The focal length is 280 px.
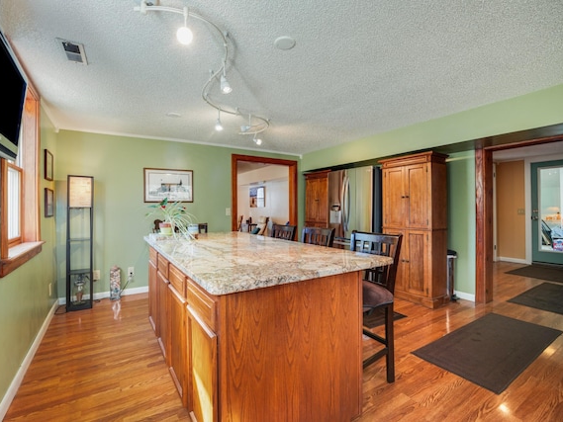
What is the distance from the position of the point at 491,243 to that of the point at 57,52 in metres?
4.85

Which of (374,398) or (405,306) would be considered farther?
(405,306)

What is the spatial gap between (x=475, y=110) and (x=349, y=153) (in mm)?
1862

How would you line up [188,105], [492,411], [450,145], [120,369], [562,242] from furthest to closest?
1. [562,242]
2. [450,145]
3. [188,105]
4. [120,369]
5. [492,411]

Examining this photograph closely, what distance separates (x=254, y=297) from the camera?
4.04ft

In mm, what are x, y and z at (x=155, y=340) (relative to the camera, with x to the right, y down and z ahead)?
(-1194, 1227, 2596)

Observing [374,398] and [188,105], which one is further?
[188,105]

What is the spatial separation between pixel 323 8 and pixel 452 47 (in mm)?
1027

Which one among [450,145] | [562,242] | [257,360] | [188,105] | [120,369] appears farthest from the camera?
[562,242]

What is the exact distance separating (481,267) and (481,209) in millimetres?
737

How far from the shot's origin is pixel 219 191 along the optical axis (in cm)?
475

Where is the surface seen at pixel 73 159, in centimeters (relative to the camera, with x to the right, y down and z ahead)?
(-282, -70, 367)

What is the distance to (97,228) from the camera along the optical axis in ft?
12.5

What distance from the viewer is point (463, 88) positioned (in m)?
2.61

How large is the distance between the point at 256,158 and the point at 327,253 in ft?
11.7

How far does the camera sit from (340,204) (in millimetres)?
4667

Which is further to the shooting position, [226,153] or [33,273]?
[226,153]

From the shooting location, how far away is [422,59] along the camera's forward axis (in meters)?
2.09

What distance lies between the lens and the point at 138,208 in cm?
409

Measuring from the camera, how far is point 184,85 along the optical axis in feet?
8.03

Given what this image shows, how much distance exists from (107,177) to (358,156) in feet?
12.5

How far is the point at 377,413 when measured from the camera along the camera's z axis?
1700mm

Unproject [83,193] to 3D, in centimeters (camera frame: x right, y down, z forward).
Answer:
(-249, -22, 341)
